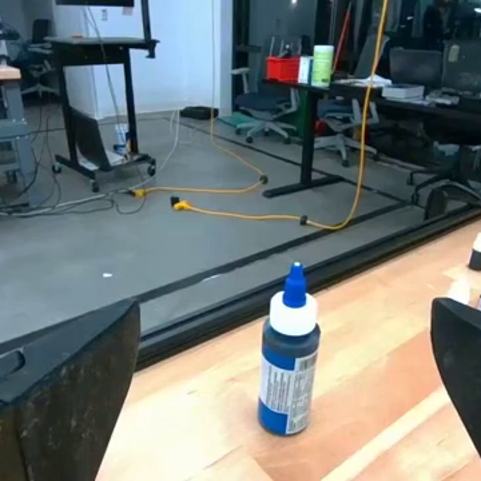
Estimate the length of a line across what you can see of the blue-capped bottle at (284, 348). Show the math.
Actual size ≈ 3.2 cm
Endpoints: (262, 346), (317, 352)
Size in pixels = √((317 − 262)² + (352 − 346)²) = 55 px
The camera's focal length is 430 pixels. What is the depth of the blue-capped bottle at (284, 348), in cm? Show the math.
Depth = focal length × actual size / size in pixels = 430 × 3.2 / 55 = 25.0 cm
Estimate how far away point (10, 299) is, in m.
1.787
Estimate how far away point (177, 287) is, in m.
1.873
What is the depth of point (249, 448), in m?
0.272
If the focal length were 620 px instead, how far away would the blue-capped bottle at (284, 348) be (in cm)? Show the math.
Depth = focal length × actual size / size in pixels = 620 × 3.2 / 55 = 36.1 cm
